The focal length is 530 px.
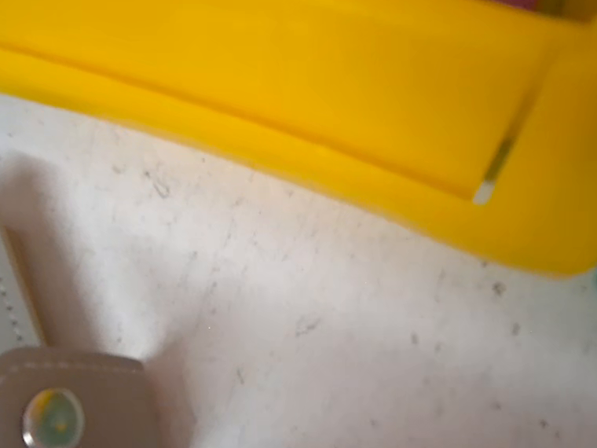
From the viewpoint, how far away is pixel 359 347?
0.103m

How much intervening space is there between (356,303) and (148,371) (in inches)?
1.80

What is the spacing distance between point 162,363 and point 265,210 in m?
0.037

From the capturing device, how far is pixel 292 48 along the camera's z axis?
71mm

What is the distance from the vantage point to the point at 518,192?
0.215 feet

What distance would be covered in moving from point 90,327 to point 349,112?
0.075 metres

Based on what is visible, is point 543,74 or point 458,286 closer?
point 543,74

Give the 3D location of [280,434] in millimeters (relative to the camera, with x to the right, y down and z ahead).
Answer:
(-4, 40, 102)

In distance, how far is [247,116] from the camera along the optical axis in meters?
0.077

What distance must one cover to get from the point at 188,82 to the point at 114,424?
0.185 feet

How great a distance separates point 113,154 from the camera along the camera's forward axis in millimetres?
118

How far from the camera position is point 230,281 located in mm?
109

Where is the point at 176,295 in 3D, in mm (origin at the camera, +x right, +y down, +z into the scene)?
(-27, 15, 110)

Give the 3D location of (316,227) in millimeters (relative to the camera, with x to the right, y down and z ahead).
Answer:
(3, 1, 109)

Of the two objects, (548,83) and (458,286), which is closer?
(548,83)

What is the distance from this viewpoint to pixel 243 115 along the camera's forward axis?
77mm

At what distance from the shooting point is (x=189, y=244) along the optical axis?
0.366 feet

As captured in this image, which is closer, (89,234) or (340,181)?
(340,181)

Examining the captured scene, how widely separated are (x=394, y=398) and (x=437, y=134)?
0.053m

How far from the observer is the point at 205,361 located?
107mm

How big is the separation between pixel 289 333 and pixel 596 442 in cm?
5.8
